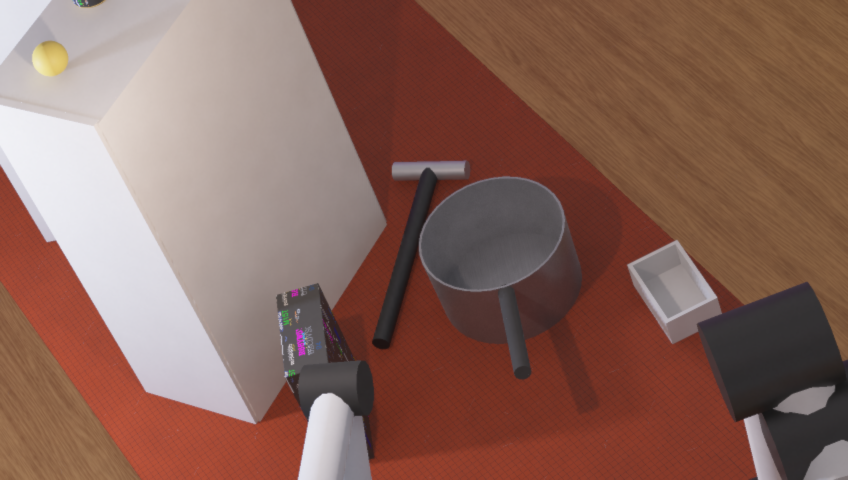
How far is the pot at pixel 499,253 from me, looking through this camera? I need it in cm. 325 centimetres from the camera.
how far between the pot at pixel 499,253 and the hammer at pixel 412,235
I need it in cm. Best guess: 13 centimetres.
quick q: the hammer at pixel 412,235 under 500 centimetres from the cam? yes
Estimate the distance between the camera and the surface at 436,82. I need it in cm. About 352 centimetres from the camera.
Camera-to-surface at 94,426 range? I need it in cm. Around 450 centimetres.
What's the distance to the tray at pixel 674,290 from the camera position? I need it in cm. 313 centimetres.
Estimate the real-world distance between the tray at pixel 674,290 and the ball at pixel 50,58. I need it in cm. Roughly 89 centimetres.
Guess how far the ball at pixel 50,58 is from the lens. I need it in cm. Somewhere near 280 centimetres.
